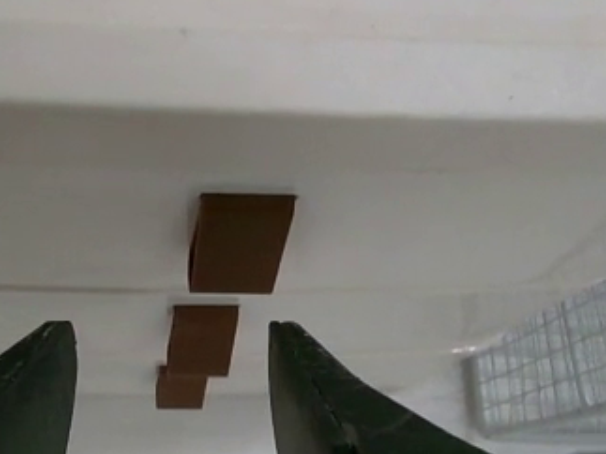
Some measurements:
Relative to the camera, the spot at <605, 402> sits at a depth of 28.7cm.
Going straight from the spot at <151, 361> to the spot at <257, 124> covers 17.7cm.
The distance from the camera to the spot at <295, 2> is 14.4cm.
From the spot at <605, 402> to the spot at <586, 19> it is 17.5cm.
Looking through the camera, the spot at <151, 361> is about 28.1cm away.
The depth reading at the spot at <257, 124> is 12.7cm.
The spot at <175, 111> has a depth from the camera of 12.1cm.
